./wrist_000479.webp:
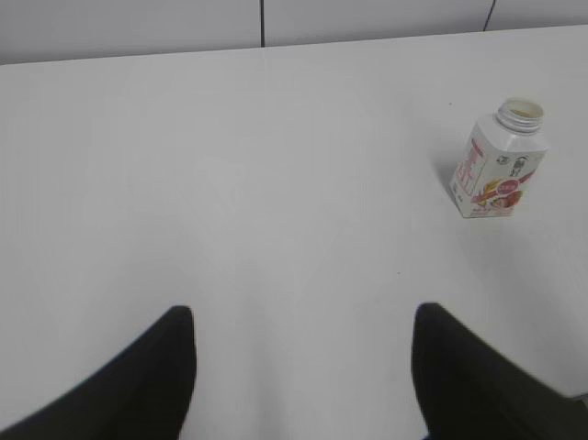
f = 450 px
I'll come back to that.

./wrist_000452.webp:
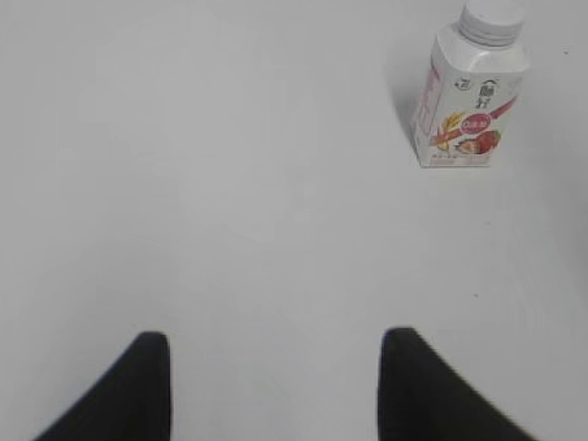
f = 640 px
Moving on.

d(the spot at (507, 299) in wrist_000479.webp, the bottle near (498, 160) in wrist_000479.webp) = 12.3 cm.
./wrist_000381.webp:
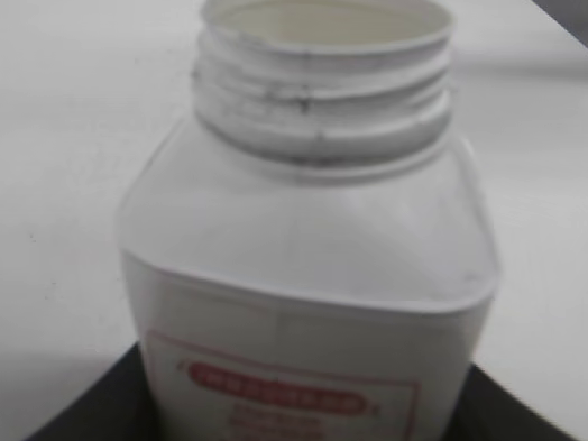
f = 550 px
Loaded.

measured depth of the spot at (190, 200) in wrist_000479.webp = 48.7 cm.
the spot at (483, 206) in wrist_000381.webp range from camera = 22.7 cm.
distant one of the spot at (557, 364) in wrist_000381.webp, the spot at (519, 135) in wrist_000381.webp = The spot at (519, 135) in wrist_000381.webp.
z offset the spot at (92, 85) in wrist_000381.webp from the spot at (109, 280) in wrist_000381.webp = 10.5 cm.
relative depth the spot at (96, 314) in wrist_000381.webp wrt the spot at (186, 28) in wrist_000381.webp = -18.9 cm.
